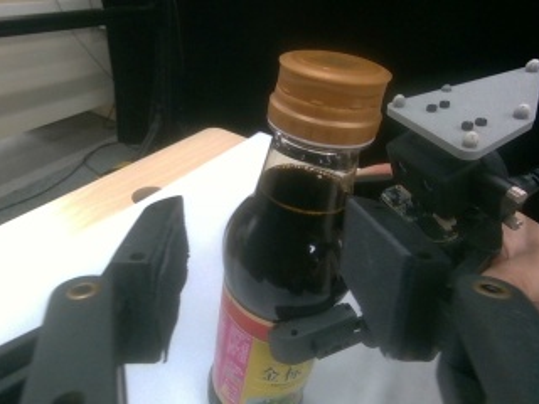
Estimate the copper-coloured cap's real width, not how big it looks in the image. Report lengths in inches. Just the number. 1.5
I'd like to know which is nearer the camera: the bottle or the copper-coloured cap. copper-coloured cap
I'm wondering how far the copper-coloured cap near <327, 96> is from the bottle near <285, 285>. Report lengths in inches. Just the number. 3.1
